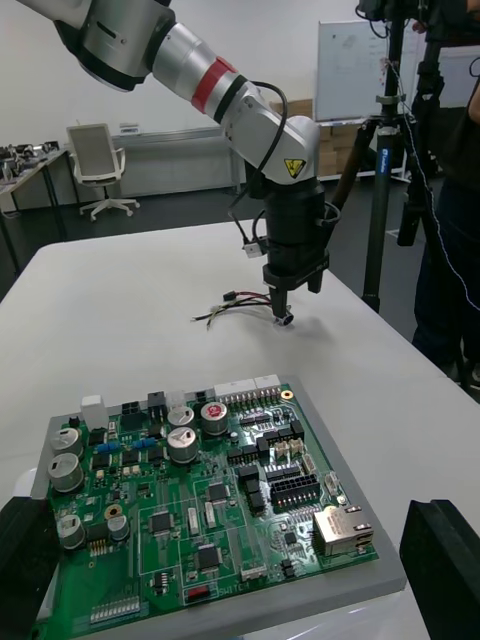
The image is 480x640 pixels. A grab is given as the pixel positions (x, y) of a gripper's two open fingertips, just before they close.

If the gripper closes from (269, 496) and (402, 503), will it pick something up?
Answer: No

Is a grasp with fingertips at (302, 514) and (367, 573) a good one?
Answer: Yes

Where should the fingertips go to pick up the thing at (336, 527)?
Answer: [[294, 536], [386, 532]]

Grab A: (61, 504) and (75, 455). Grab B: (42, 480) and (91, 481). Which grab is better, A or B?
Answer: B

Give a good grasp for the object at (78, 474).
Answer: [[13, 486], [122, 470]]

